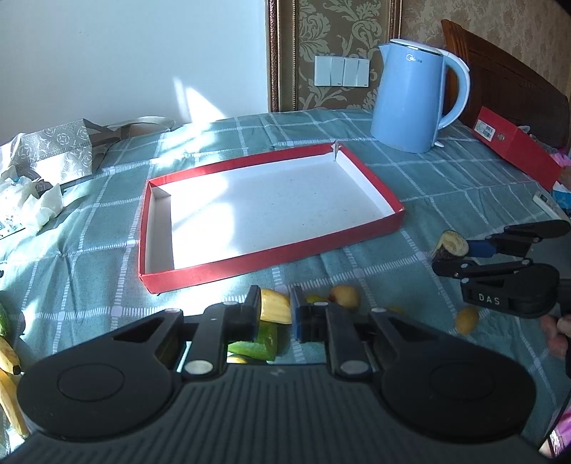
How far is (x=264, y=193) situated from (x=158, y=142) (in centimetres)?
31.9

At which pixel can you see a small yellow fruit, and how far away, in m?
[466, 319], 0.207 m

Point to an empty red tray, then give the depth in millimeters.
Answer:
(375, 182), 356 millimeters

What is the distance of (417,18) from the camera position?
59.4 centimetres

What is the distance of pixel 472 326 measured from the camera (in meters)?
0.204

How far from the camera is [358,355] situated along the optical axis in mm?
65

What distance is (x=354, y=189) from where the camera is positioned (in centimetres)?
38.7

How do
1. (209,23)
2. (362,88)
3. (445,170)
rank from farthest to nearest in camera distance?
(362,88) > (209,23) > (445,170)

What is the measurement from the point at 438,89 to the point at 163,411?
60.1cm

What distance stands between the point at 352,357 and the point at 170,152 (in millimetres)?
515

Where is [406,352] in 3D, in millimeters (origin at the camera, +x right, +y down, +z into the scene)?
(36, 35, 62)

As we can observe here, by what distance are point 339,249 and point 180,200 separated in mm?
235

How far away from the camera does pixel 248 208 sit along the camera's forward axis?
1.172 feet

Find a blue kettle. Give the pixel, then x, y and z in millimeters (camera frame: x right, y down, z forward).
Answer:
(414,96), at (273, -258, 433)

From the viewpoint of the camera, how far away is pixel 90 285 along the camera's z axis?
0.260 m

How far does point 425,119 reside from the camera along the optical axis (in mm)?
456

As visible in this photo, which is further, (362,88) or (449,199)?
(362,88)

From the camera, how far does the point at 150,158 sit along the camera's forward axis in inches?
18.52

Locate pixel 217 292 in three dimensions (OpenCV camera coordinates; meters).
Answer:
(-0.062, 0.069, 0.267)

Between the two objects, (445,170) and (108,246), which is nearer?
(108,246)

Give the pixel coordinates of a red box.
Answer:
(514, 146)
